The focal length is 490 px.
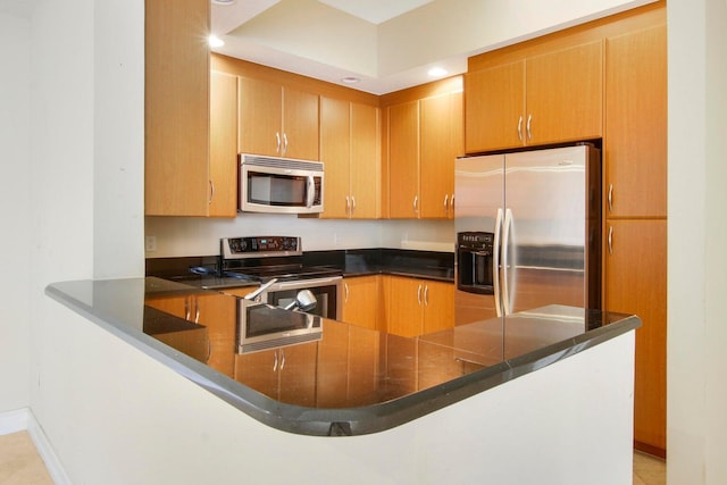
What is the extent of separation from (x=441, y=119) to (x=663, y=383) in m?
2.34

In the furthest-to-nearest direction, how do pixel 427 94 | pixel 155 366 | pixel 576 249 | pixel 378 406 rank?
pixel 427 94
pixel 576 249
pixel 155 366
pixel 378 406

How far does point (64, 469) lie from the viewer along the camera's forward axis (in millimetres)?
2004

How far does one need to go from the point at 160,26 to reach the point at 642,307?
2.74 meters

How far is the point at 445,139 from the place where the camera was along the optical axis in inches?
151

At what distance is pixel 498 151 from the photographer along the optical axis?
3344mm

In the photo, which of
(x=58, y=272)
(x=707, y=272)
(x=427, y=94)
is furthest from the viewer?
(x=427, y=94)

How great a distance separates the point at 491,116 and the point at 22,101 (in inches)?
112

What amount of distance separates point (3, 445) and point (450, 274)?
2.99m

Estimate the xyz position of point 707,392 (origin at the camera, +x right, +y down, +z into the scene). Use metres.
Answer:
(1.29, 0.56, 1.85)

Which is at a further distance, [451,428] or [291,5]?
[291,5]

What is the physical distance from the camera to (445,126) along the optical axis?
12.6 ft

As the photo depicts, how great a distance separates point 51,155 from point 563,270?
2782 millimetres

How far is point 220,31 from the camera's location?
2949mm

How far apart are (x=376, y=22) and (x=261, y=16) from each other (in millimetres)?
1048

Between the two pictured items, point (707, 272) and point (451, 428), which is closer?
point (451, 428)

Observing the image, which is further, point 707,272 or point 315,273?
point 315,273

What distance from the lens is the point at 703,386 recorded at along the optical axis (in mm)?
1837

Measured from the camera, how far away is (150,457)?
3.83 feet

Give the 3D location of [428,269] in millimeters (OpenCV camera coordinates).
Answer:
(570, 238, 4285)

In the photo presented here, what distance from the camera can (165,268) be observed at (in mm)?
3398

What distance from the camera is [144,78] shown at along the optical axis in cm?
202

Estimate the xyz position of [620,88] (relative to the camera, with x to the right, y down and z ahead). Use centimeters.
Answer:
(142, -86, 272)
